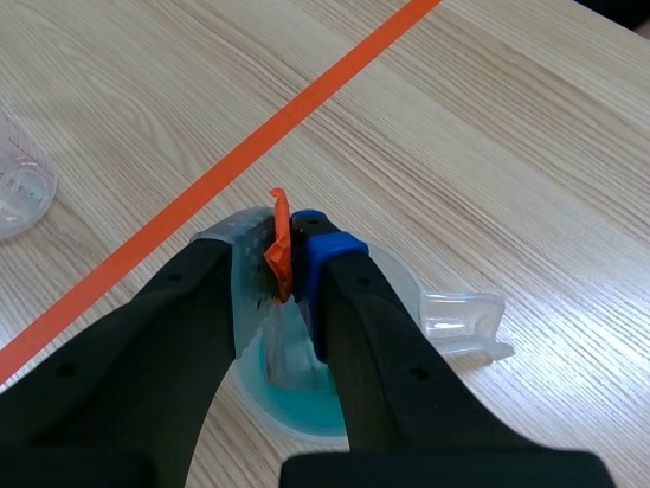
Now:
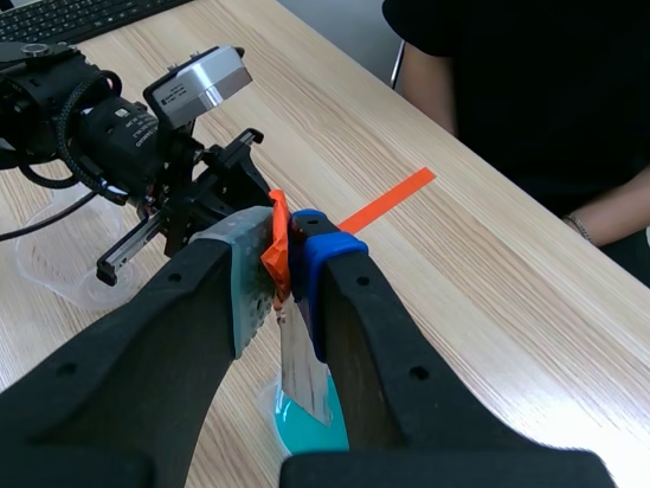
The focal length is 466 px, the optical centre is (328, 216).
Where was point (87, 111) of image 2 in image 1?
out of view
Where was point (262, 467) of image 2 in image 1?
[247, 413]
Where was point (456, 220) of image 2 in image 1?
[479, 50]
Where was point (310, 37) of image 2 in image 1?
out of view
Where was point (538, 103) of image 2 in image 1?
out of view
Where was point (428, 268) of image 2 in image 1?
[447, 118]
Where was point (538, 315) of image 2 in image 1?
[610, 160]
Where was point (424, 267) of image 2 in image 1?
[441, 117]
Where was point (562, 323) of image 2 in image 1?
[647, 166]
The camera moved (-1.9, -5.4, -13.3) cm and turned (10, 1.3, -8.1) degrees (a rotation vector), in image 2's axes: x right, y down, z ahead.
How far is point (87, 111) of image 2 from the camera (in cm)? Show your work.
Same point in image 1: out of view, so can't triangulate
Depth by eye ≈ 28.6 cm
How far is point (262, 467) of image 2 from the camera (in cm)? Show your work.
Same point in image 1: (247, 413)
Lens distortion: small
Corrected for the turn = (247, 413) rotated by (-10, -1.3, 8.1) degrees = (192, 503)
Shift in x = 192 - 262 = -70 px
Pixels from centre = 192 - 328 = -136 px
Depth = (focal length · move right - pixels from centre · move ahead) / shift = (466 · (-1.9) - (-136) · (-13.3)) / (-70) = (-885.4 - 1808.8) / (-70) = -2694.2 / (-70) = 38.5 cm
